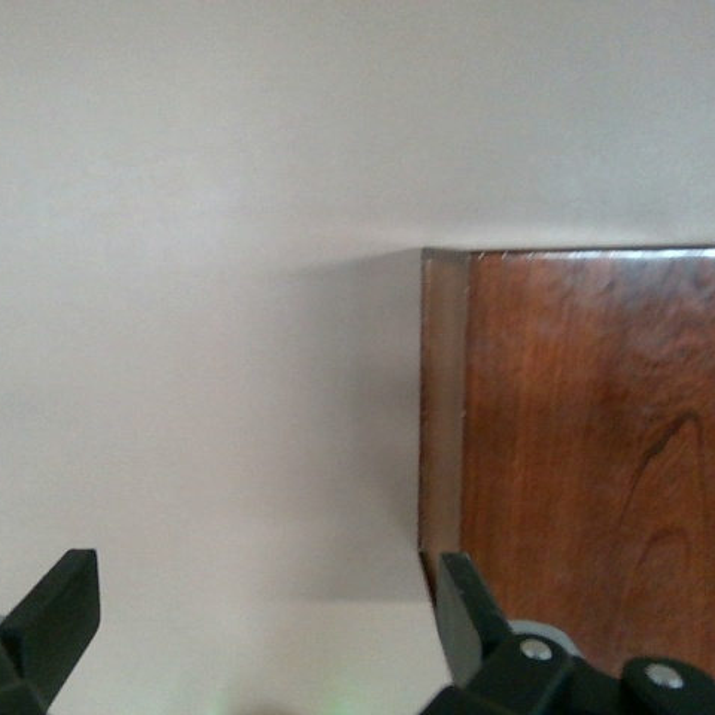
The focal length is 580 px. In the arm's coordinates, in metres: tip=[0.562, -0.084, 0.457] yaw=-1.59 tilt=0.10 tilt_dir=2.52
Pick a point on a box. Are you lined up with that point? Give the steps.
Box: pixel (612, 461)
Where the gripper would land: (319, 347)
Offset right in the picture ≈ 0.217 m
Offset up in the picture ≈ -0.053 m
Picture right, in the arm's axes = (cos(yaw), sin(yaw)) = (cos(-1.59), sin(-1.59)) = (-0.019, -1.000)
Picture up, in the arm's axes = (-sin(yaw), cos(yaw)) = (1.000, -0.019)
Move = offset right × picture right + offset up × picture up = 0.217 × (-0.019, -1.000) + (-0.053) × (1.000, -0.019) = (-0.057, -0.216) m
Goal = tip + move = (0.562, -0.084) + (-0.057, -0.216) = (0.505, -0.300) m
Distance to move = √((-0.057)² + (-0.216)²) = 0.223 m
Lined up (within 0.02 m)? 0.223 ≥ 0.02, so no
